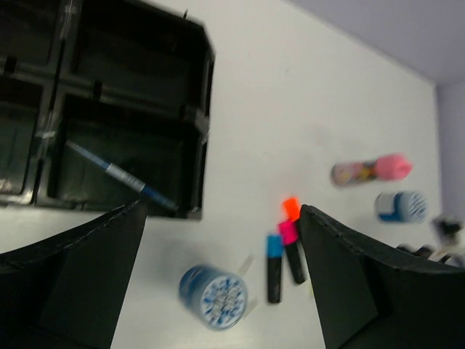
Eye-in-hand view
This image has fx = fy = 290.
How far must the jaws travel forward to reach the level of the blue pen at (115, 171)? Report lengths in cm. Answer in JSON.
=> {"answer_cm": 14.5}
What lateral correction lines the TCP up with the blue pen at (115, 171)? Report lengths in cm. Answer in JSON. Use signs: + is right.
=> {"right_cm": -14.0}
